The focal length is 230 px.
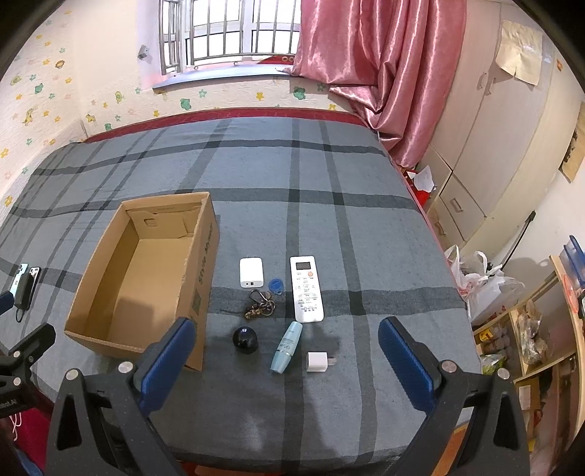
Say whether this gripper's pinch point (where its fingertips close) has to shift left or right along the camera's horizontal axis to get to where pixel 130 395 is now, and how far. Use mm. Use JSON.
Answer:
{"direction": "left", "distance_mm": 54}

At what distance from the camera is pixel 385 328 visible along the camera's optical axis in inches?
4.01

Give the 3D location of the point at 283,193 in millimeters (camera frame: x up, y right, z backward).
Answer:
(157, -14, -572)

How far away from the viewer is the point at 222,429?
24.5 cm

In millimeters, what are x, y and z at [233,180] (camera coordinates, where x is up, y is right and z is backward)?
(210, -157, -602)

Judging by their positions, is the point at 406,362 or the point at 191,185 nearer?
the point at 406,362

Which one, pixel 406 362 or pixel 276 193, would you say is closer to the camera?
pixel 406 362

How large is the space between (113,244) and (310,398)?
45.4cm

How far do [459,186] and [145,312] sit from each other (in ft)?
4.651

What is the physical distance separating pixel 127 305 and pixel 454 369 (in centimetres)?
49.0

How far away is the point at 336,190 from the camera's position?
0.593 m

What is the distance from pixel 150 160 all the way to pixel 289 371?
0.830 m

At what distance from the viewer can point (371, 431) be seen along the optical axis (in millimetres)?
246

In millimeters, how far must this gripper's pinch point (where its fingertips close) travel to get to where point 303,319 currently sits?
238

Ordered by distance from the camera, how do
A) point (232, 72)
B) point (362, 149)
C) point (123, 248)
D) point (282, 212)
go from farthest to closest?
point (232, 72), point (362, 149), point (282, 212), point (123, 248)

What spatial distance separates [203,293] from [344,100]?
51.50 inches

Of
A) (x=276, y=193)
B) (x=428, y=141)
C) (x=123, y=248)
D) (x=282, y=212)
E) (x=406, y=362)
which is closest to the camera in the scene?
(x=406, y=362)

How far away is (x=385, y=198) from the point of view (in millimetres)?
578

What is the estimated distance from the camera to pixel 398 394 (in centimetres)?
28.1

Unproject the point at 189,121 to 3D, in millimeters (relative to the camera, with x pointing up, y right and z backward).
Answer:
(761, -564, -1035)

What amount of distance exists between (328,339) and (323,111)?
1264mm

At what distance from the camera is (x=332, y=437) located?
0.804 feet

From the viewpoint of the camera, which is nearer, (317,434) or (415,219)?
(317,434)

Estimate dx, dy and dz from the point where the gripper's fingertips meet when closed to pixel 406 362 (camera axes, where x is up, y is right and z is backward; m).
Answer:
(-0.010, 0.050, 0.050)

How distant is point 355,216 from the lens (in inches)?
20.95

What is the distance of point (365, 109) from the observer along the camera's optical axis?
103.3 cm

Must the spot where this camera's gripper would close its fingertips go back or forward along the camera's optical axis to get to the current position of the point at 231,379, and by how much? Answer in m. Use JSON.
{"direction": "forward", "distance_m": 0.169}
